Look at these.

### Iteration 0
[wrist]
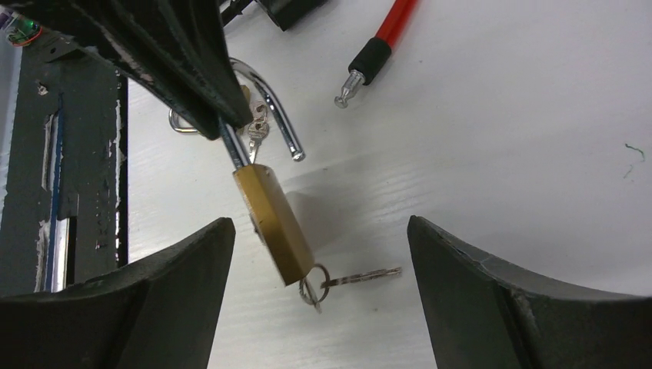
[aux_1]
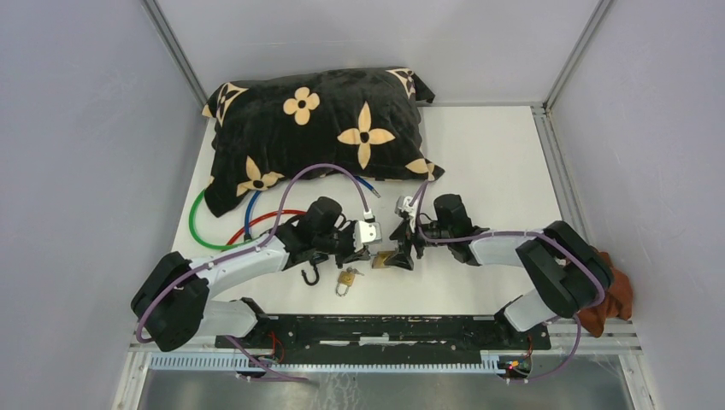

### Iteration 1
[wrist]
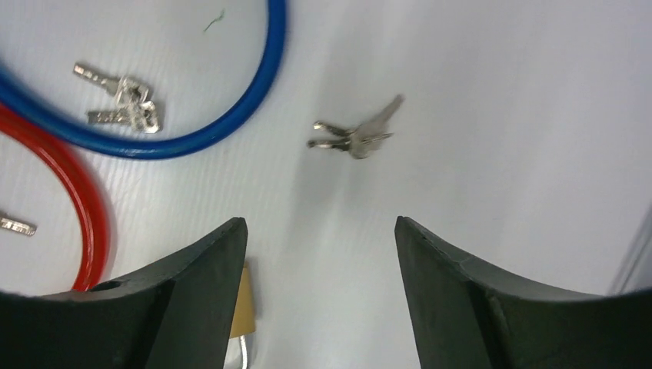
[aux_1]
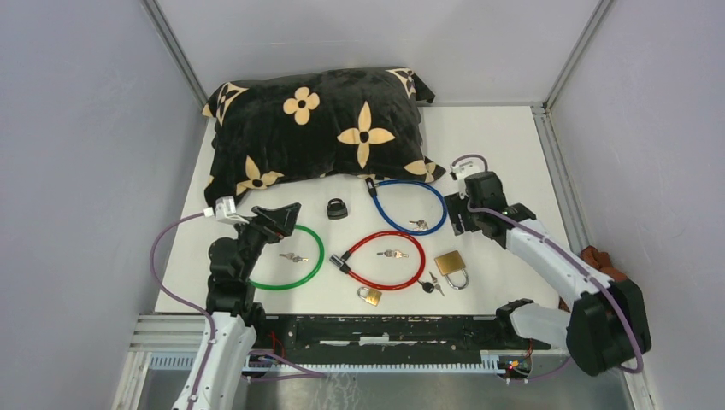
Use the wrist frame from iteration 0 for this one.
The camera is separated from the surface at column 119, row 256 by 23.2 centimetres.
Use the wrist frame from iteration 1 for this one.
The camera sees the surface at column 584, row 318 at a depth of 4.6 centimetres.
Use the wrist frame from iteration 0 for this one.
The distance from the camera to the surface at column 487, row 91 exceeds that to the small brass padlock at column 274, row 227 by 6.3 centimetres.
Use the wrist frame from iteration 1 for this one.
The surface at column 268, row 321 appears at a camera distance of 24.3 centimetres.
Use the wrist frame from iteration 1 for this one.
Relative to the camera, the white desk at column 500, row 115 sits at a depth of 23.7 centimetres.
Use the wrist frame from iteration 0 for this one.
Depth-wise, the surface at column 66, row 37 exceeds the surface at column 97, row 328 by 3.8 centimetres.
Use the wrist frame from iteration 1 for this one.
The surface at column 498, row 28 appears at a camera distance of 22.3 centimetres.
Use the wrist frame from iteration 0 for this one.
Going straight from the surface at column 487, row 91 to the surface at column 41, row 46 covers 39.3 centimetres.
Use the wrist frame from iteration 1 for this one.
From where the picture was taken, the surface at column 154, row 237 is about 21.6 centimetres away.
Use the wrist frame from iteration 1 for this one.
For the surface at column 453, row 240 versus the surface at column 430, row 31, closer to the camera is the surface at column 430, row 31.
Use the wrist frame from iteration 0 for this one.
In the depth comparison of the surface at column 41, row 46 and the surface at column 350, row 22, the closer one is the surface at column 350, row 22.
